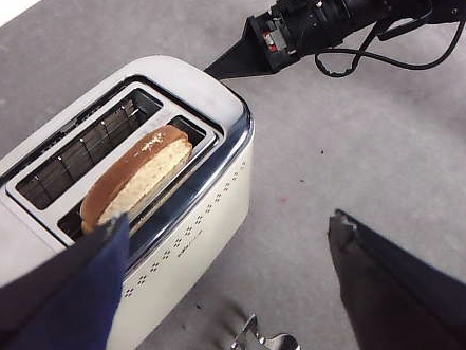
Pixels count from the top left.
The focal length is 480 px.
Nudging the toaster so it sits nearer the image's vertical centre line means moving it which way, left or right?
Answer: right
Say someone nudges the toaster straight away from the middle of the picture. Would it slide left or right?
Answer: left
